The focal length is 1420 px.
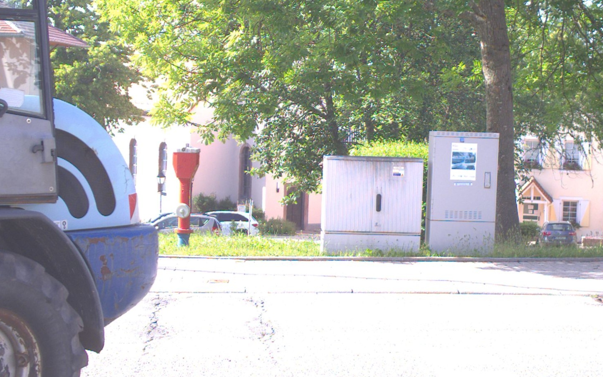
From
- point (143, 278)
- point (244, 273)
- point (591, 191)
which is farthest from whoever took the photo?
point (591, 191)

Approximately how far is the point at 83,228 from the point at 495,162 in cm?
1039

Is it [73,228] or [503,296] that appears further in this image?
[503,296]

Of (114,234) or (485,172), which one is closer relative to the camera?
(114,234)

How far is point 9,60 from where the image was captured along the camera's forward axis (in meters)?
6.03

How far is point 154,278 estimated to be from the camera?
6.50m

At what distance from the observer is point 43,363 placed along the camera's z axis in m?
6.18

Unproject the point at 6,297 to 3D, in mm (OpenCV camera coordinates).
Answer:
(-1217, 446, 5879)

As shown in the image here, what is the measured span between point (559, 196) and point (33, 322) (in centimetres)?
7328

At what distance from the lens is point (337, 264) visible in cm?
1547

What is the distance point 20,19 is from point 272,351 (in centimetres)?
463

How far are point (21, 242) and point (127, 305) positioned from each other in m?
0.57

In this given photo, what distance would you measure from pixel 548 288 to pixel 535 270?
134cm

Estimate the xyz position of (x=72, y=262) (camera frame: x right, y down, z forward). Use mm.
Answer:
(-1035, 334, 6425)

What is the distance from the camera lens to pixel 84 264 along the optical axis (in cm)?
640

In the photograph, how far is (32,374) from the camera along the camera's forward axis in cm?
609

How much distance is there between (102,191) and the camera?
253 inches

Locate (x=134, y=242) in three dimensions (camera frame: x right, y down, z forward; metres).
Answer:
(-0.76, 0.24, 6.44)

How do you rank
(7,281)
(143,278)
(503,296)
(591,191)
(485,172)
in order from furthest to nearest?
(591,191) > (485,172) > (503,296) > (143,278) > (7,281)

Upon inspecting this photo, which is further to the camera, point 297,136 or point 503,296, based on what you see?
point 297,136

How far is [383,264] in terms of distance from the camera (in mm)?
15472

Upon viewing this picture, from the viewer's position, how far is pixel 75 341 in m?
6.21

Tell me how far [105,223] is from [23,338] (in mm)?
660
